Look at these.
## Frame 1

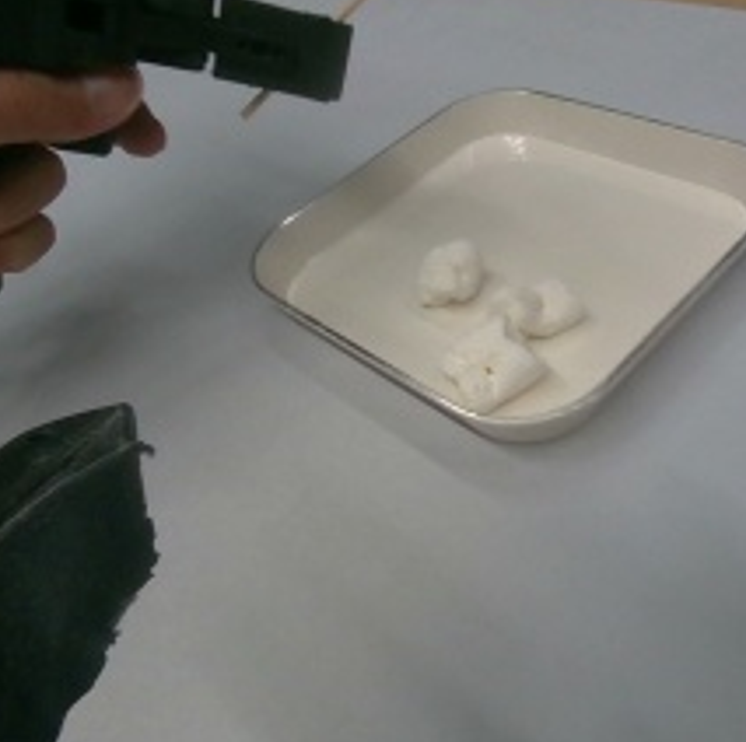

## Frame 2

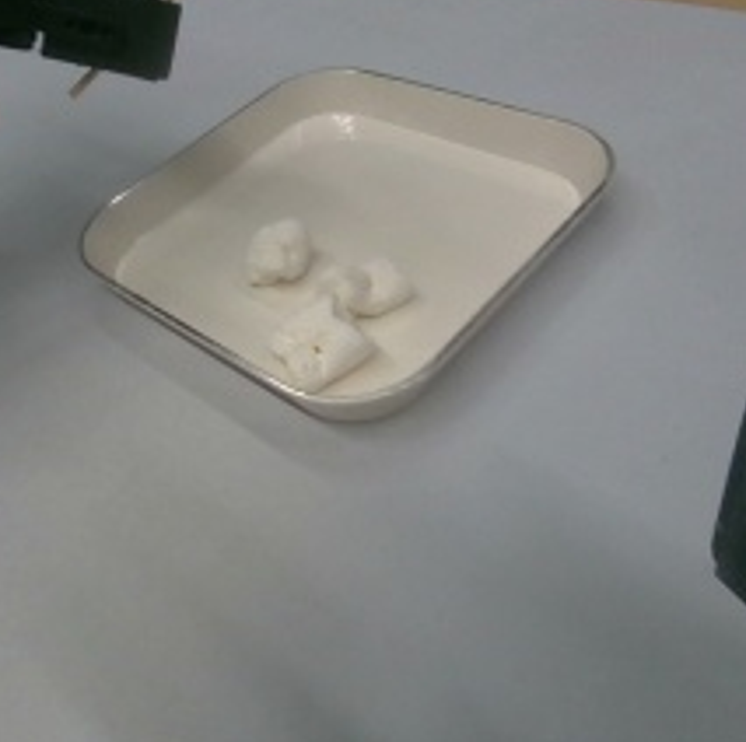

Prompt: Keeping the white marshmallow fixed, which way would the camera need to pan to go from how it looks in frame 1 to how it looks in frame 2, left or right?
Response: Right

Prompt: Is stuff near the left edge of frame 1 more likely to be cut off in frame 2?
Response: Yes

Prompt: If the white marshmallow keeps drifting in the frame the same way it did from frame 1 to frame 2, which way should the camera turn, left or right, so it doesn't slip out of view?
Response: Left

